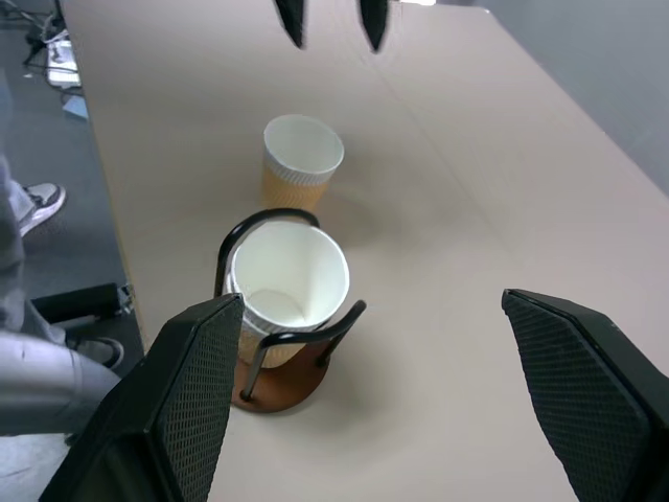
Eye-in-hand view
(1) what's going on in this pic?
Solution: A wrist camera looks down at a pale table where a paper cup sits in a brown-based holder with another paper cup just behind it, between the open fingers of a gripper.
(2) Range to the holder at <280, 389>? Round it.
Solution: 0.31 m
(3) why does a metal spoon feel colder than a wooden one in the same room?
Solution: Metal conducts heat away from your hand faster than wood does, even though both are at the same temperature.
(4) Based on this photo, what's the distance between point <29, 219> and point <345, 284>? Round it.
Solution: 1.27 m
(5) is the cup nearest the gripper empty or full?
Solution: It looks empty.
(6) Tell me how far into the scene point <106, 130> sits, measured from the camera. Round it.
Solution: 0.41 m
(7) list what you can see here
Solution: Two paper cups, a cup holder with black wire arms and a brown base, a pale table, black gripper fingers, and someone's leg and shoes off to the left.
